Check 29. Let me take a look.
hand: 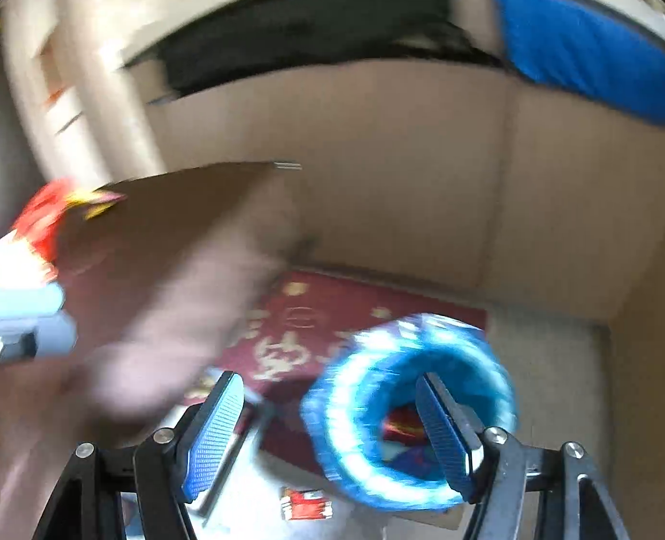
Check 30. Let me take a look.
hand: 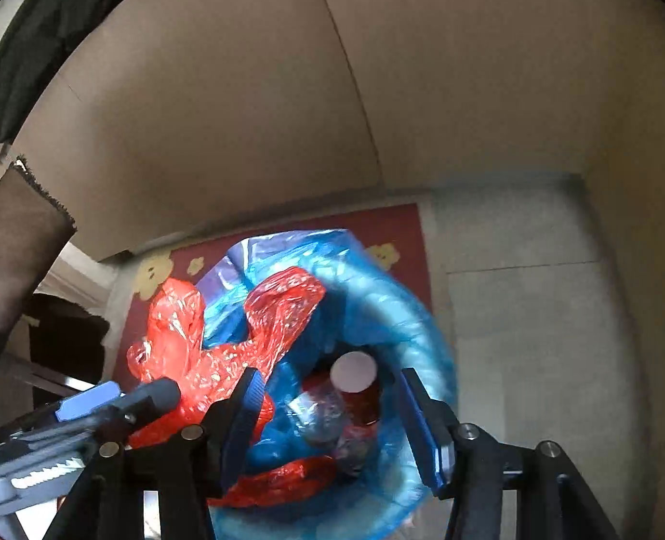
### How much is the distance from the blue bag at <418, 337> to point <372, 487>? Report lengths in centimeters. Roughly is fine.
10

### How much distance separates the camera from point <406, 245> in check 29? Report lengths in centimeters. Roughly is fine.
67

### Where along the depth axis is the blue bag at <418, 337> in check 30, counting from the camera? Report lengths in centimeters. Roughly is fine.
18

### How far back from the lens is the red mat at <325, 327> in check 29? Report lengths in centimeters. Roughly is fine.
77

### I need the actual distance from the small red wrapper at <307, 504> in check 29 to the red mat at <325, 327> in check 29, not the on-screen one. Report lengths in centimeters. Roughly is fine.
44

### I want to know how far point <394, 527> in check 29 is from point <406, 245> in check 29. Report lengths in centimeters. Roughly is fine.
61

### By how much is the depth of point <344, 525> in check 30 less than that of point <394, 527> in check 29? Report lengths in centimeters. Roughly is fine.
27

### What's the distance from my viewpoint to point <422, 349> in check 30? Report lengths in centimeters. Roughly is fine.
17

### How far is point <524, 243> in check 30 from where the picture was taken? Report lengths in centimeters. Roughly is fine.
48

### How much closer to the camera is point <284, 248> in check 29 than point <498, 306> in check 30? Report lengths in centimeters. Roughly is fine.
16

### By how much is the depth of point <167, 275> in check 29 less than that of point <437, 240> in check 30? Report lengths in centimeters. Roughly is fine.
34

